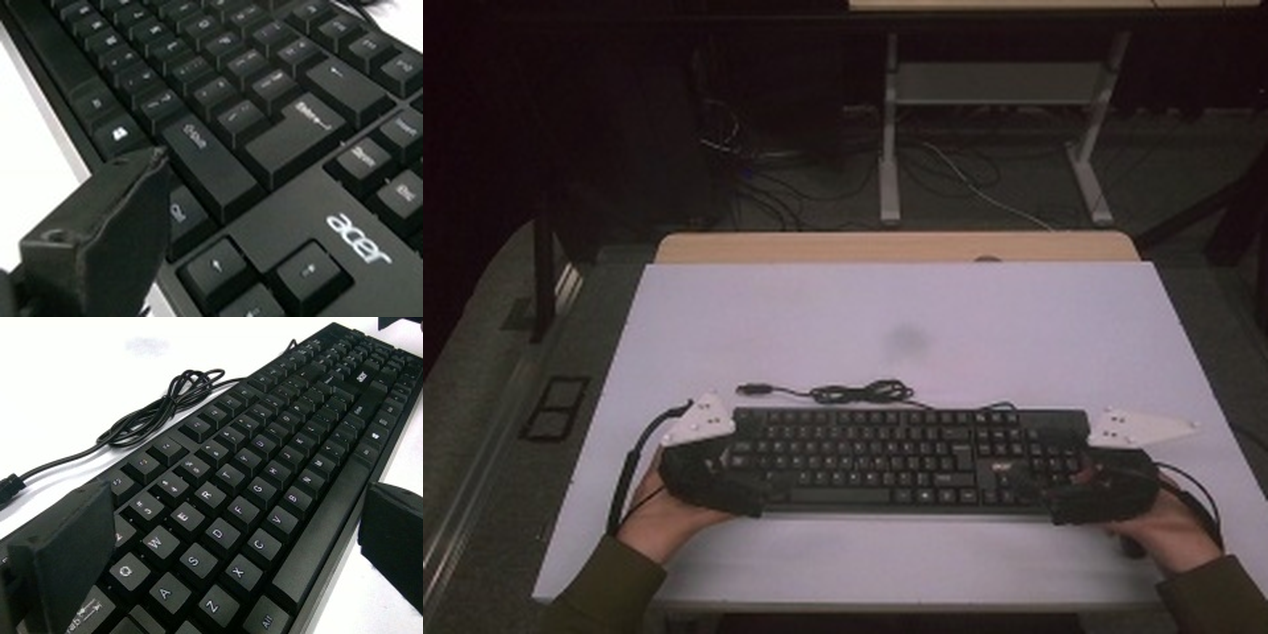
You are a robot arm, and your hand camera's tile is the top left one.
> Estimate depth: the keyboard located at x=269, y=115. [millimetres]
Roughly 182 millimetres from the viewpoint.
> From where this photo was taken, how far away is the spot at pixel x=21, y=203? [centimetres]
It's roughly 20.8 centimetres from the lens.
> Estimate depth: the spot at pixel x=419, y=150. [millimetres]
The depth is 151 millimetres.
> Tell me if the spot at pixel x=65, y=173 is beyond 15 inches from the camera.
no
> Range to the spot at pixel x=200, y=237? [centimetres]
15.5 centimetres, roughly.
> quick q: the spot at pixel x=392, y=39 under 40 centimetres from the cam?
yes
